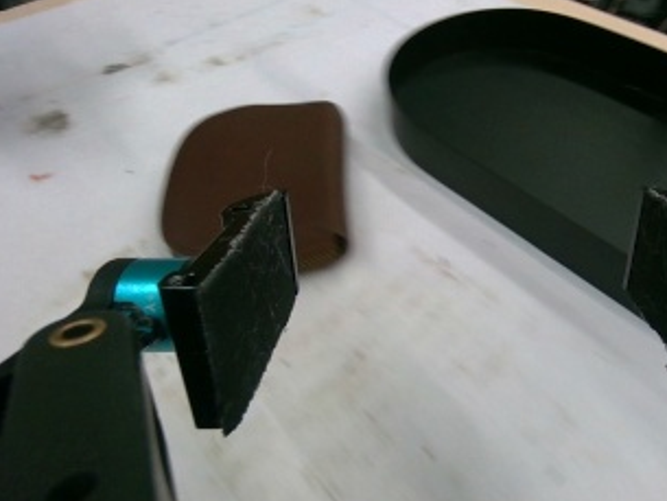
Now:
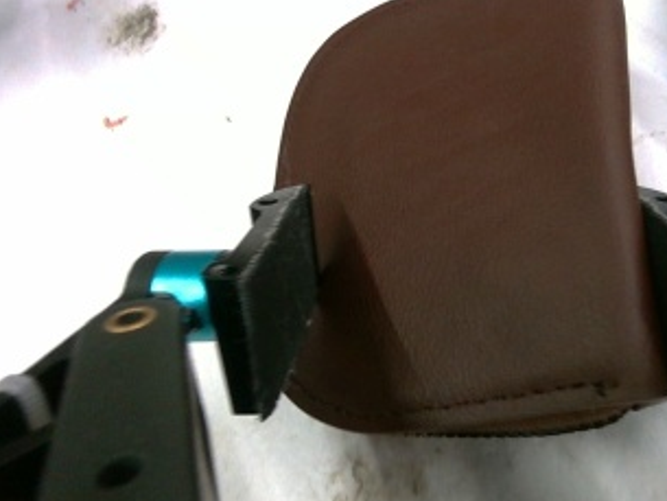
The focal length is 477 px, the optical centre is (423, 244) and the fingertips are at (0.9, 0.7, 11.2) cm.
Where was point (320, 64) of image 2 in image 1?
[187, 141]
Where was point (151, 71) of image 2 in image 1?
[68, 147]
